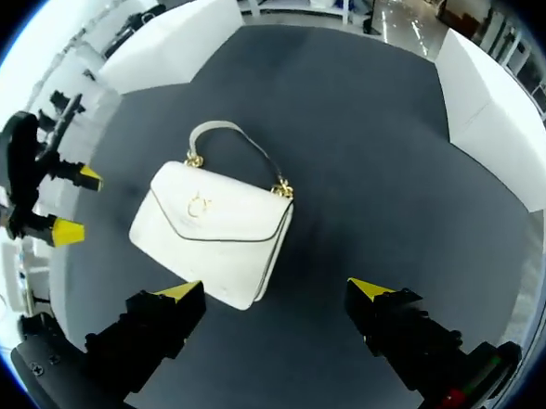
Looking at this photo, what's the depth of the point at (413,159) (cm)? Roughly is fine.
24 cm.

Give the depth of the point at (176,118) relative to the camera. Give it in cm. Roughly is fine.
34 cm.

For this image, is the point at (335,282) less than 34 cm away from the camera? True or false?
True.

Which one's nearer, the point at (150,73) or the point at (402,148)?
The point at (402,148).

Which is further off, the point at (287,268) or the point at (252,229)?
The point at (287,268).

